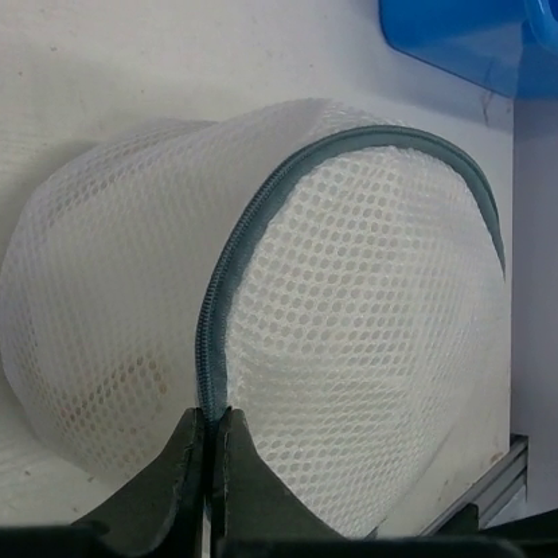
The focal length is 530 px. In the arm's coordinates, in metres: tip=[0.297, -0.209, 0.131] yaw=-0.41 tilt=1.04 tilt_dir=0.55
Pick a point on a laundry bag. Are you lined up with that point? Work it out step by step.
Laundry bag: at (289, 264)
Spot straight below the gripper: (40, 367)
Offset right in the picture ~ 0.011 m
Offset up in the picture ~ 0.042 m
Picture right, in the arm's axes = (cos(yaw), sin(yaw)) = (cos(-0.41), sin(-0.41)) = (0.917, -0.399)
Picture up, in the arm's axes = (-sin(yaw), cos(yaw)) = (0.399, 0.917)
Move = offset right * picture right + offset up * picture up = 0.011 * (0.917, -0.399) + 0.042 * (0.399, 0.917) = (0.027, 0.034) m
Goal = tip + move = (0.297, -0.209) + (0.027, 0.034) = (0.324, -0.175) m
Distance to move = sqrt(0.027**2 + 0.034**2) = 0.043 m
Lined up (within 0.02 m)? 0.043 >= 0.02, so no
